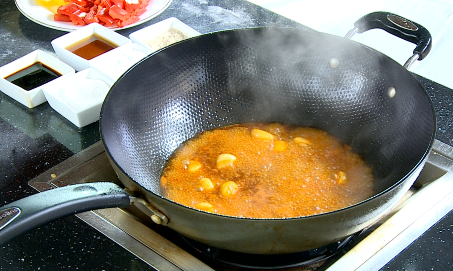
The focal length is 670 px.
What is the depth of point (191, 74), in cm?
75.8
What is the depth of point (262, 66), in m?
0.781
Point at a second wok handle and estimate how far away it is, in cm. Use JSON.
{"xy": [396, 30], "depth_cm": 74.1}
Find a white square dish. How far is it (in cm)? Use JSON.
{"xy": [83, 40], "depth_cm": 90.8}
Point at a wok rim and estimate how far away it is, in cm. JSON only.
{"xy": [273, 219], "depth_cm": 52.9}
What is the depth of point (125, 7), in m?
0.950
